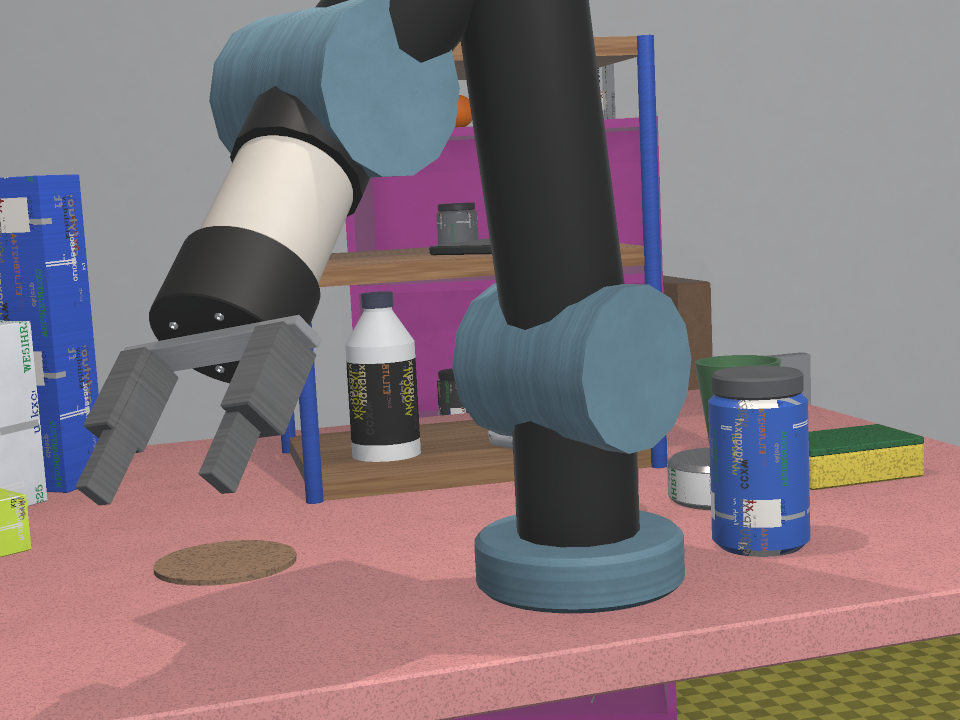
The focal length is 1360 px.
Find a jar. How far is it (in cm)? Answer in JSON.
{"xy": [759, 460], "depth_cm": 92.1}
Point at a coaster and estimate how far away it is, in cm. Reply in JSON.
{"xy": [225, 562], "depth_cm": 97.6}
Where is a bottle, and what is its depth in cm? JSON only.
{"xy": [382, 384], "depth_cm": 122.9}
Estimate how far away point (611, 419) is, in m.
0.825
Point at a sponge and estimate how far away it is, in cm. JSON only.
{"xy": [863, 456], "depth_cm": 112.5}
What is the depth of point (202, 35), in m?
4.599
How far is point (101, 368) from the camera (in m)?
4.789
